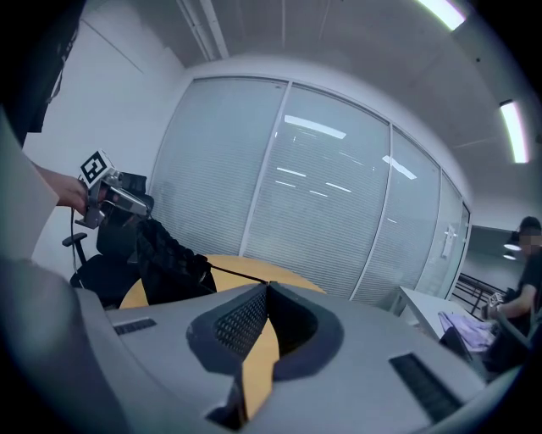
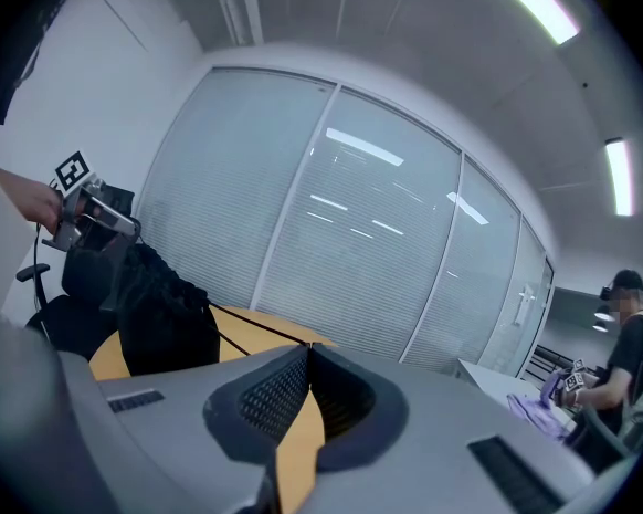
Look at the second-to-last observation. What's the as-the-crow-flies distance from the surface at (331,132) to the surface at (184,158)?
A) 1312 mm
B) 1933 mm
A) 1312 mm
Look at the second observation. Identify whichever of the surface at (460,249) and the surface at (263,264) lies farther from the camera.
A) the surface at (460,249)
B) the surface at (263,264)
A) the surface at (460,249)
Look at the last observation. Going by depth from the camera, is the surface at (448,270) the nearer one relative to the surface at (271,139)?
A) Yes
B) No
B) No
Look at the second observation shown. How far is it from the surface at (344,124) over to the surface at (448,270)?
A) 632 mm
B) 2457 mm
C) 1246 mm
C) 1246 mm
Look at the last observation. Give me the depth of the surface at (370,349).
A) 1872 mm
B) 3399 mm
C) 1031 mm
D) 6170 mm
C) 1031 mm
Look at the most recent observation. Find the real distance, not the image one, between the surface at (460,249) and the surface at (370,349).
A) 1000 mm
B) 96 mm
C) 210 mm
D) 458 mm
A) 1000 mm
